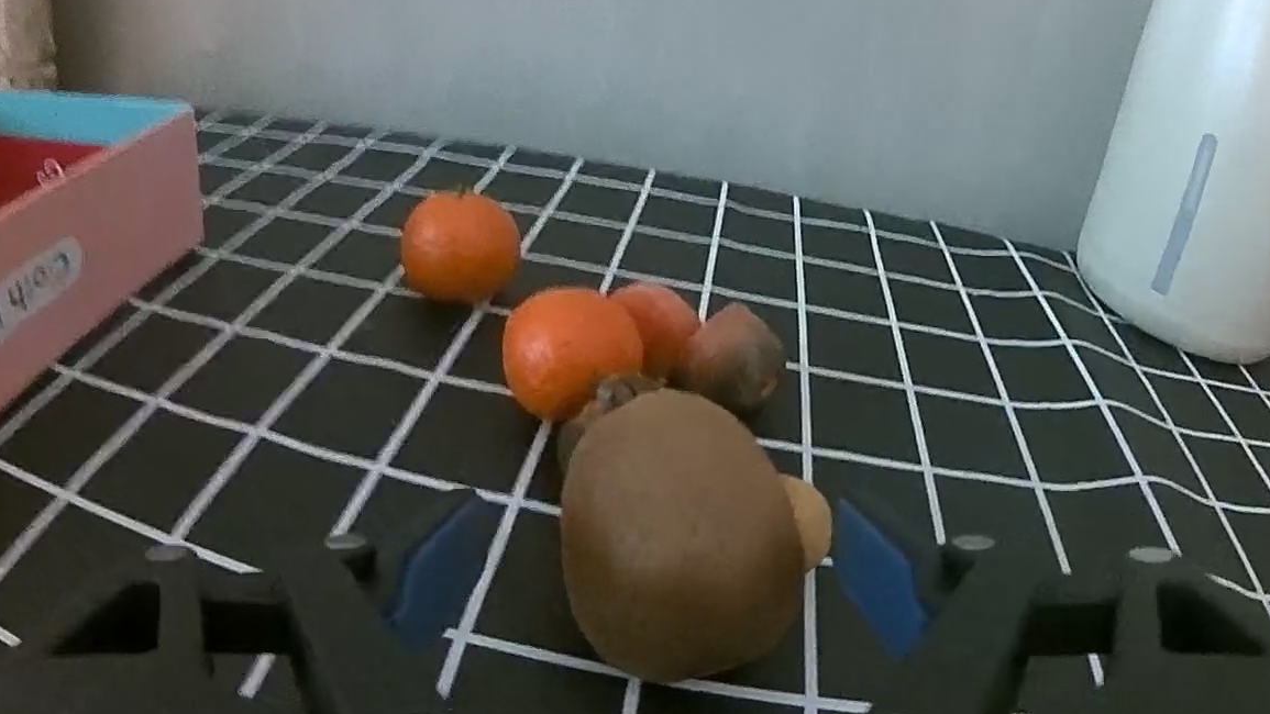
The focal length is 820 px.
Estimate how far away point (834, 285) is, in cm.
33.9
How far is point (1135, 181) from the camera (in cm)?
33.2
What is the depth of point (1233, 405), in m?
0.294
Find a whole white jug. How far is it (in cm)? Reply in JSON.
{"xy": [1210, 218], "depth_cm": 30.2}
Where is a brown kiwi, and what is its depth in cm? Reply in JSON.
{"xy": [678, 535], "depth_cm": 14.5}
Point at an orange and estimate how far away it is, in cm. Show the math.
Position in the image: (569, 342)
Endpoints: (508, 385), (623, 309)
Span in pixels = √((623 - 508)² + (385 - 309)²) = 138 px
Physical span ≈ 3.8 cm
Distance = focal length × physical span / span in pixels = 820 × 3.8 / 138 = 22.6 cm
